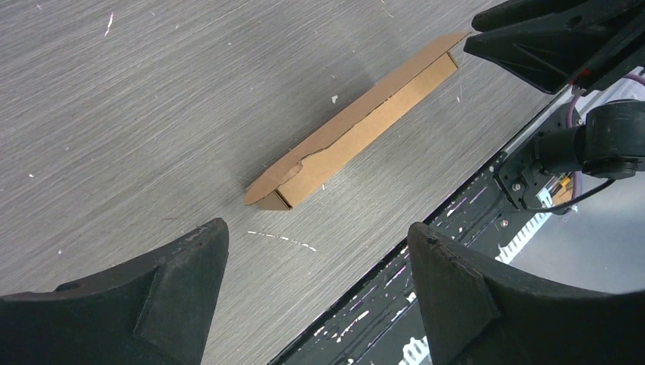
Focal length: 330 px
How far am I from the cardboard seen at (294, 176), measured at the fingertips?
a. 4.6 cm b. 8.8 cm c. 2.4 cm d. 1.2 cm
b

